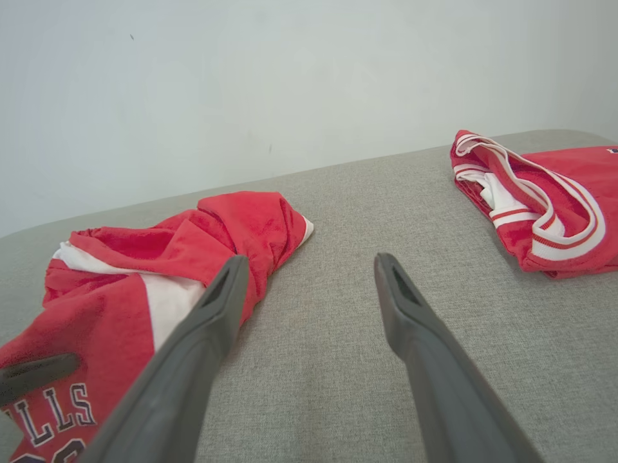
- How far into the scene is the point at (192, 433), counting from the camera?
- 0.07m
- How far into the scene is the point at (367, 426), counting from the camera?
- 0.16m
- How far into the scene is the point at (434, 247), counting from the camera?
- 0.25m
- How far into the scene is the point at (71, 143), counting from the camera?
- 0.70m
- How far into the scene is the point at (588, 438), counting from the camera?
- 0.13m
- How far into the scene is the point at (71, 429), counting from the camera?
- 0.16m
